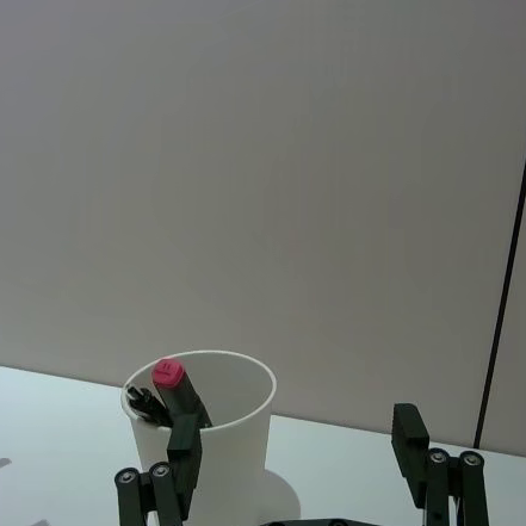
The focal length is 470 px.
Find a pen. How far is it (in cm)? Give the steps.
Pixel: (173, 384)
Opposite edges: (166, 403), (193, 389)
Apparent span = sqrt((193 - 166)**2 + (403 - 389)**2) = 30 px
Physical span ~ 1.5 cm
Depth = focal length * physical span / apparent span = 470 * 1.5 / 30 = 23.5 cm
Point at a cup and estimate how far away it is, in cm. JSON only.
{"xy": [234, 384], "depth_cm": 31.0}
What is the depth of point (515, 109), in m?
0.30
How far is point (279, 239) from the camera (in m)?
0.37
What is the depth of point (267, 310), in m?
0.40
